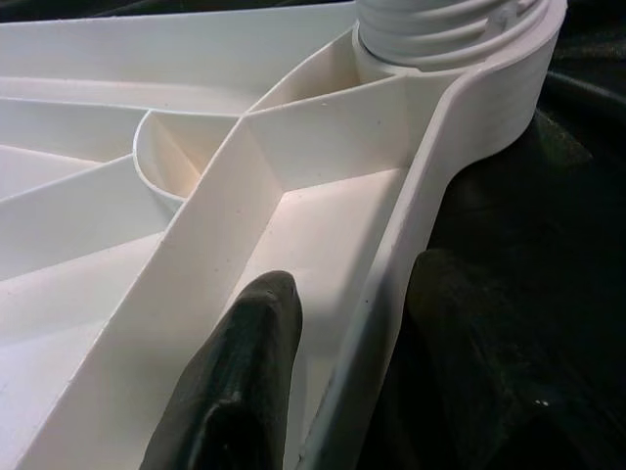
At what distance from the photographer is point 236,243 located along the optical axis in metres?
0.14

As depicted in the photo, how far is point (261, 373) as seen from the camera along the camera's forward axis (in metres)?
0.06

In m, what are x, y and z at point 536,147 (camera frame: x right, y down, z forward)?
(0.074, -0.029, 0.133)

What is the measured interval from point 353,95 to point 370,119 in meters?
0.01

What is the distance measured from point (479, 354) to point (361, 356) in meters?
0.03

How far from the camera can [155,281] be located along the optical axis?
0.12 m

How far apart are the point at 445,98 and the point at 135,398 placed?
0.374 ft

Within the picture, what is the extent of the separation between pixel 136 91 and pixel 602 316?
25.4 centimetres

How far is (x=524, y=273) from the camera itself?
107 millimetres

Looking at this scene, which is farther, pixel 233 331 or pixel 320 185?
pixel 320 185

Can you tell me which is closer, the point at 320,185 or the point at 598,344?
the point at 598,344

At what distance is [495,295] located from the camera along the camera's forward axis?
0.237ft

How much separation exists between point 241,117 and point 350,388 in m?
0.09

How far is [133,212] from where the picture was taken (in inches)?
6.15

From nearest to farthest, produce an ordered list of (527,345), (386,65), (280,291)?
(527,345) → (280,291) → (386,65)

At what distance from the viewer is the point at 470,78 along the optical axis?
0.338 ft

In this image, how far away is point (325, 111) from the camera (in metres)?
0.13

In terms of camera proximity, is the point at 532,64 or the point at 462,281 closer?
the point at 462,281

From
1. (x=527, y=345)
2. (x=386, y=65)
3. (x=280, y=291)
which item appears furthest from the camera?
(x=386, y=65)

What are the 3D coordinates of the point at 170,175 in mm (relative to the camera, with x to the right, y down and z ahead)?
(-57, -22, 154)

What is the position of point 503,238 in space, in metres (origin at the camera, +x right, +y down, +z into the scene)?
(0.055, 0.002, 0.116)

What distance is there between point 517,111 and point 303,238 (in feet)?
0.26

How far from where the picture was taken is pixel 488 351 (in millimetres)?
60
